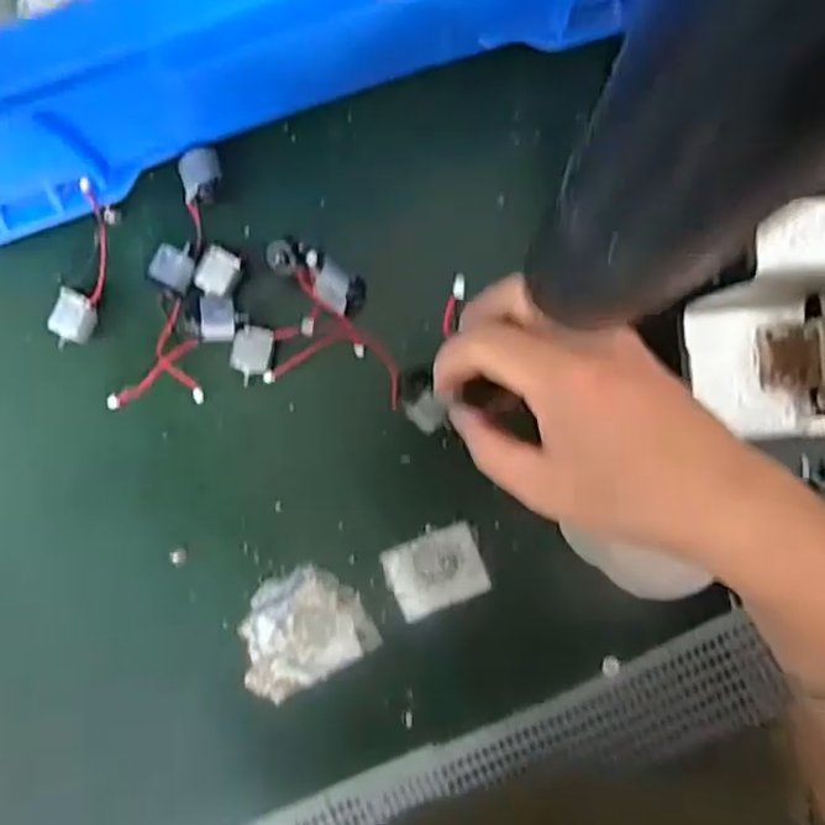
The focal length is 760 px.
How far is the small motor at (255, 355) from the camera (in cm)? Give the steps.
Edges: (246, 325), (246, 386)
Actual size ≈ 3.0 cm
Size in pixels = 386 − 325 = 61 px
Distance from the camera = focal length × actual size / size in pixels = 760 × 3.0 / 61 = 37.4 cm
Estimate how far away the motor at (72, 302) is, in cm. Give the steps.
Edges: (95, 190), (59, 346)
Actual size ≈ 7.7 cm
Size in pixels = √((95 − 59)² + (346 − 190)²) = 160 px
Distance from the camera = focal length × actual size / size in pixels = 760 × 7.7 / 160 = 36.6 cm
